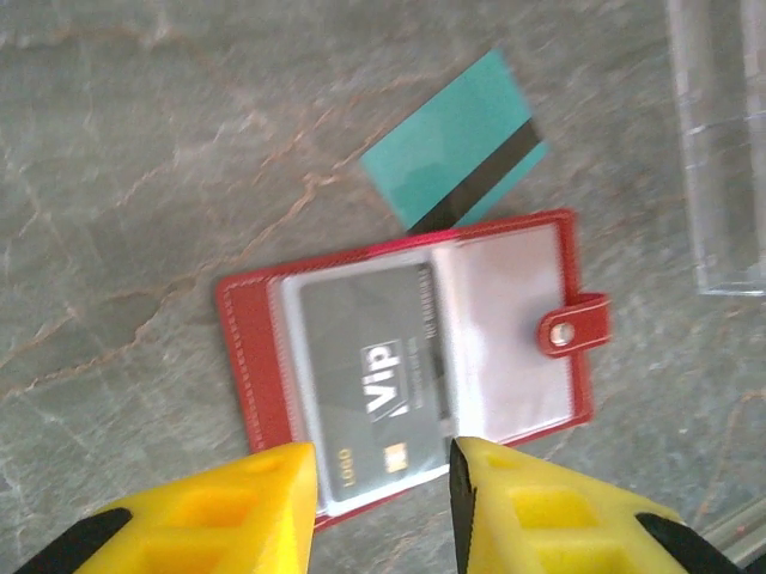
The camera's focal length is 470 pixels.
After spinning the image half a turn, is the holder at column 718, row 144 on the left-hand side?

yes

If you had to point to where the holder at column 718, row 144 isn't, would you point right or left of centre?

left

